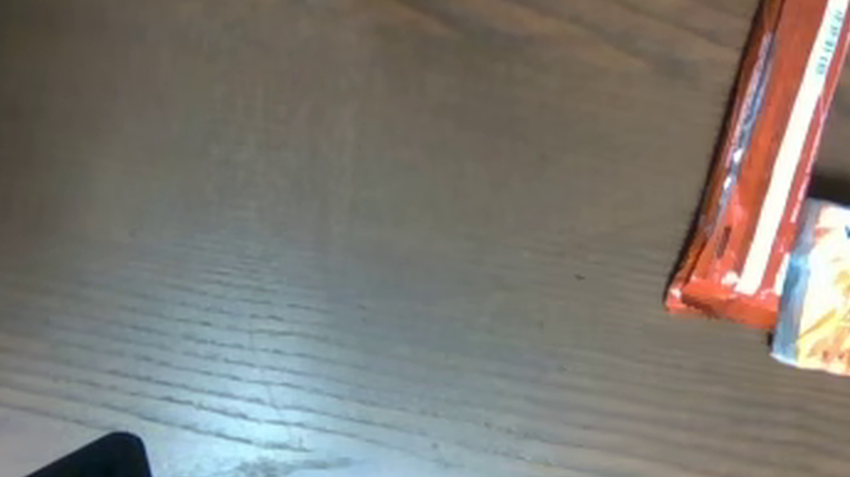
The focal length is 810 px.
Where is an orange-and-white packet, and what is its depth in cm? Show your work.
Pixel: (730, 273)
Opposite edges: (732, 112), (819, 138)
Size in pixels = sqrt((819 - 732)**2 + (138 - 112)**2) = 91 px
True size ~ 3.9 cm
Distance = focal length * true size / size in pixels = 810 * 3.9 / 91 = 34.7 cm
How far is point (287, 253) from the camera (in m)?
0.33
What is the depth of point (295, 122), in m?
0.33
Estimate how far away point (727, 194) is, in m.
0.35
